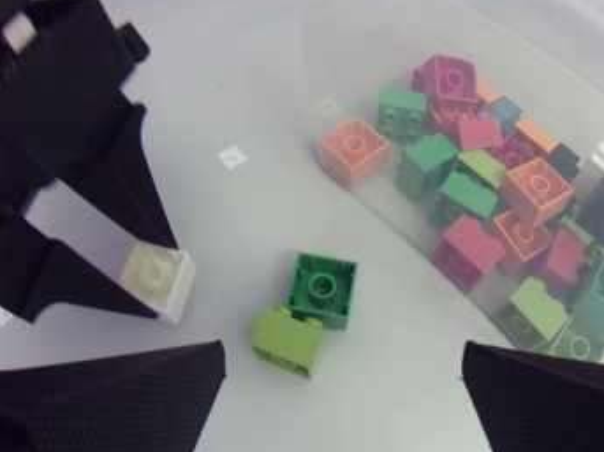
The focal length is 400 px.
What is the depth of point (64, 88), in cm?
6.5
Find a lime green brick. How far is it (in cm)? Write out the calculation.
Pixel: (284, 338)
Edge pixels: (253, 325), (317, 351)
Apparent span = √((317 − 253)² + (351 − 325)²) = 69 px
Real span ≈ 3.1 cm
Distance from the camera = focal length × real span ÷ apparent span = 400 × 3.1 ÷ 69 = 18.0 cm
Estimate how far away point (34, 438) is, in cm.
3.5
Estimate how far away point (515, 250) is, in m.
0.161
